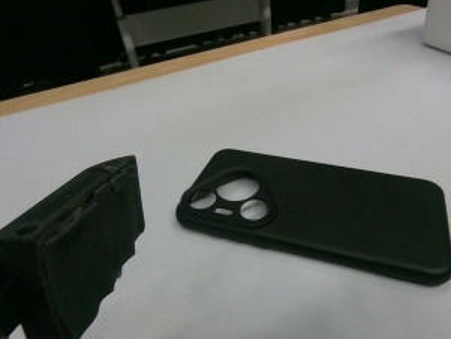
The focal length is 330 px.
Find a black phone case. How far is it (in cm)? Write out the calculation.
Location: (354, 218)
Edges: (198, 179), (448, 238)
Size in the image = √((448 - 198)² + (238 - 179)²) = 257 px
Real size ≈ 16.2 cm
Distance from the camera = focal length · real size / size in the image = 330 · 16.2 / 257 = 20.8 cm
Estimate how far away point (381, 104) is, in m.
0.320
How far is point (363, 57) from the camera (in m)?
0.413
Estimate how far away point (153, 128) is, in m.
0.303
